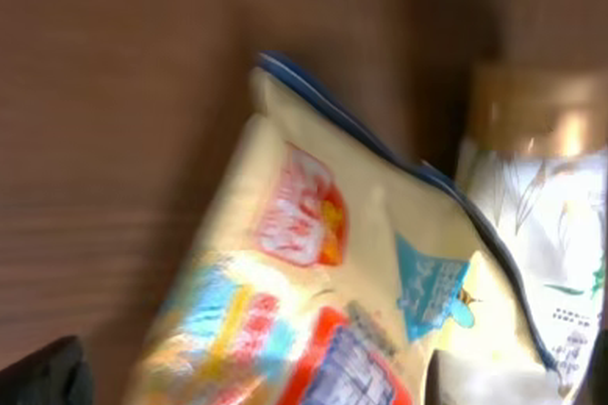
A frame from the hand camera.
Question: how far do I still have to push forward to be even with the packet seen at (344,238)
[A] 14 mm
[B] 61 mm
[C] 29 mm
[D] 7 mm
Answer: [B]

